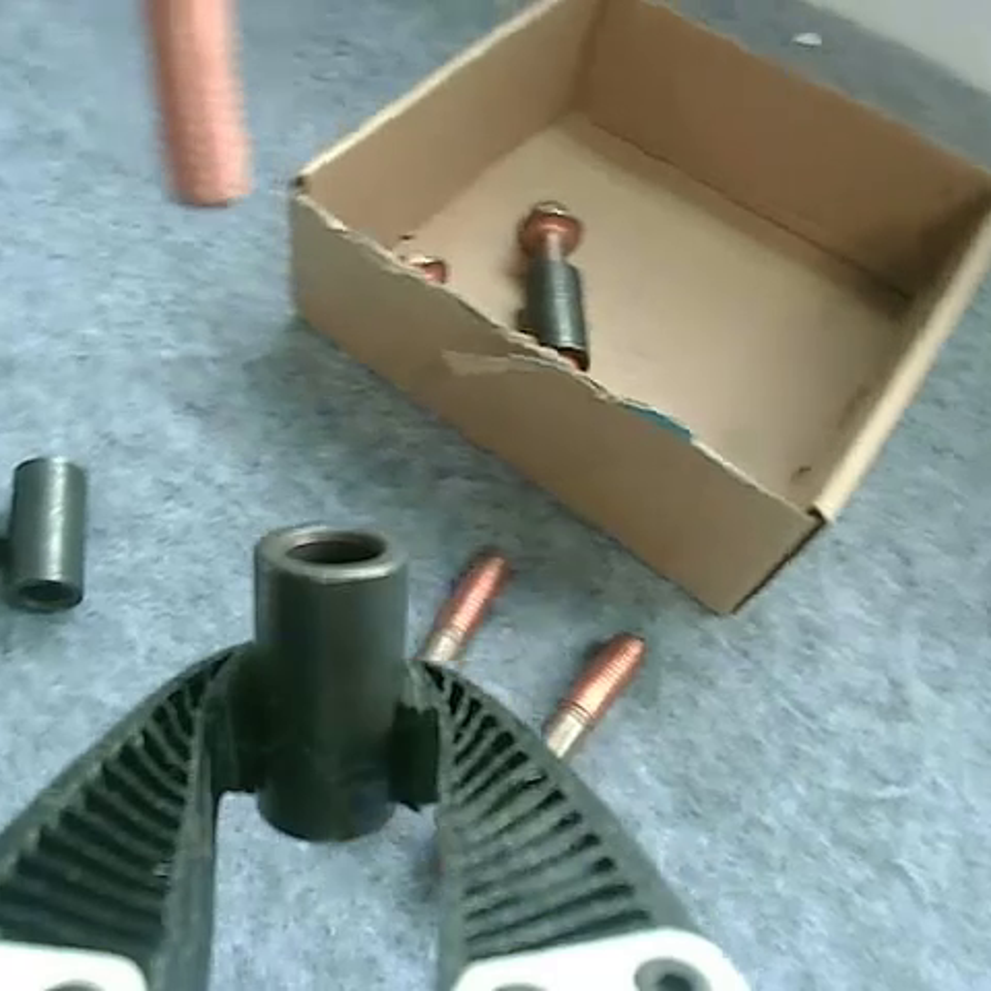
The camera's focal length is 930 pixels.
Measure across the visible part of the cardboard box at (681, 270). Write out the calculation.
Real size ≈ 15.5 cm
Opposite edges: (417, 87), (897, 420)
Apparent size = √((897 - 417)² + (420 - 87)²) = 584 px
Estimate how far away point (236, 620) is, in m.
0.23
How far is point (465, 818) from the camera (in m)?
0.09
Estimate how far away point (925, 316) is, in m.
0.26
